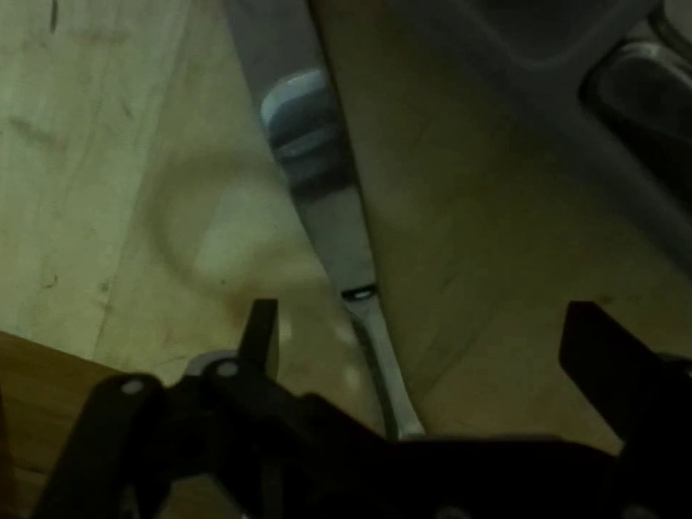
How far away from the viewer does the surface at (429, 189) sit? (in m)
roughly 0.161 m
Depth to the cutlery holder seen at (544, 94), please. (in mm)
roughly 101 mm
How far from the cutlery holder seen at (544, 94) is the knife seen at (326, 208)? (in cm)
roughly 7.6 cm
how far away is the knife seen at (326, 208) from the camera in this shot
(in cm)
roughly 16.2 cm
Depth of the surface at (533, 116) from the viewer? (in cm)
roughly 10.5 cm
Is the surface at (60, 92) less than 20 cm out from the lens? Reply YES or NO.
YES
